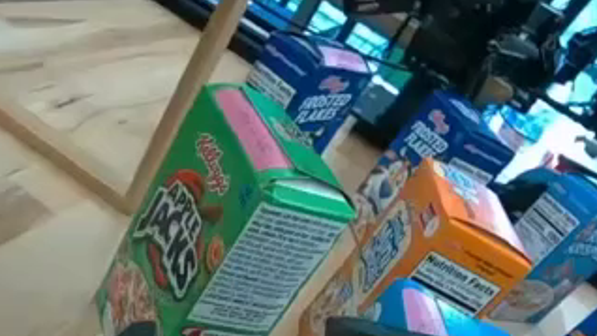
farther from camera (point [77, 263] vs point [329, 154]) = point [329, 154]
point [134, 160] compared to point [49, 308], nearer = point [49, 308]
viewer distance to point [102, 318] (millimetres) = 283
